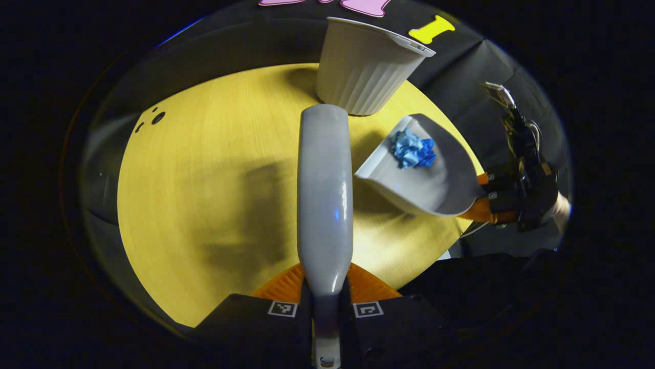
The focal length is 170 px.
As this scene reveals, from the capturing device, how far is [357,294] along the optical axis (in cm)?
7.9

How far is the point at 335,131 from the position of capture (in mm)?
109

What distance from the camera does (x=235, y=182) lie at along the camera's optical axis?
18.0cm

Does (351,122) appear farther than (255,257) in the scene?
Yes

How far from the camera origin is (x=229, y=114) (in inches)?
8.50

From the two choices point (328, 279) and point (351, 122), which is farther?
point (351, 122)

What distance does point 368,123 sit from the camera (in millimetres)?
258

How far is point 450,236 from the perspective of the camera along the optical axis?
0.22m

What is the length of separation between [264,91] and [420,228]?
0.38m

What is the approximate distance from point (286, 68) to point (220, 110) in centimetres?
21.1

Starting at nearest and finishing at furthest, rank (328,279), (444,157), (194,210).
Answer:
(328,279) → (194,210) → (444,157)

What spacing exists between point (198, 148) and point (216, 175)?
0.07 metres

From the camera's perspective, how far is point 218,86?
9.36 inches

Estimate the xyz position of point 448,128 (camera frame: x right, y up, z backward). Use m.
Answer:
(0.301, 0.165, -0.300)

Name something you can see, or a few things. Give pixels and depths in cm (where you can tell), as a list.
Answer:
- wooden table [205, 194]: 16.6 cm
- small broom [325, 194]: 9.9 cm
- white ribbed garbage bin [366, 69]: 16.3 cm
- dustpan [434, 179]

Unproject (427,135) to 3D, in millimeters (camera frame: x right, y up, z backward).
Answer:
(166, 98, -223)

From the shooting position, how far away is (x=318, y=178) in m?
0.10

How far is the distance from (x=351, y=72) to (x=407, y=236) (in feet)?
0.91
